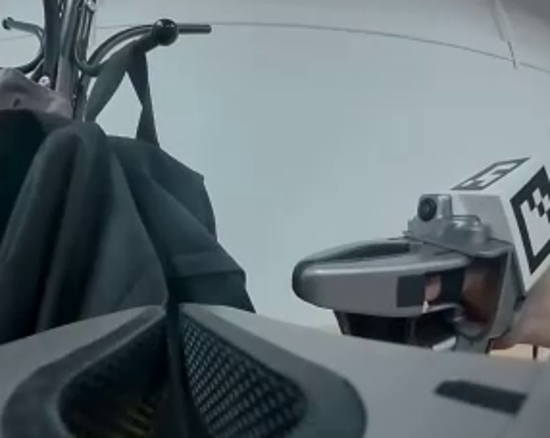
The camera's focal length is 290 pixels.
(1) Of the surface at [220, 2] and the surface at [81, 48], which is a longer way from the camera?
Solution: surface at [220, 2]
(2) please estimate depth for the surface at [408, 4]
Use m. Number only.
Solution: 1.444
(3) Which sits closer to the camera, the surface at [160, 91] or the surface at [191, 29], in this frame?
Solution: surface at [191, 29]
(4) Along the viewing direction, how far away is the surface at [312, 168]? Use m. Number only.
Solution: 1.304
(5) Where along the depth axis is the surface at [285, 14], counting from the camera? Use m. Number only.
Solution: 1.255
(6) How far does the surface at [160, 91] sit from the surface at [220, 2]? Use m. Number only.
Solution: 0.566
